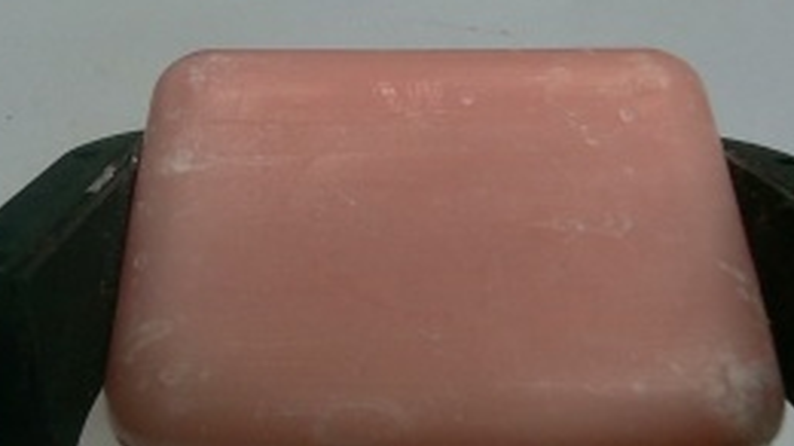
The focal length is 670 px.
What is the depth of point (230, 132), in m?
0.080
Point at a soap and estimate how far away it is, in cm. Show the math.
Location: (441, 282)
Opposite edges: (126, 256), (746, 256)
Size in the image = 746 - 126 = 620 px
Real size: about 7.0 cm
Depth = focal length * real size / size in the image = 670 * 7.0 / 620 = 7.6 cm
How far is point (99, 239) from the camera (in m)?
0.076
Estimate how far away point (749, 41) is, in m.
0.280
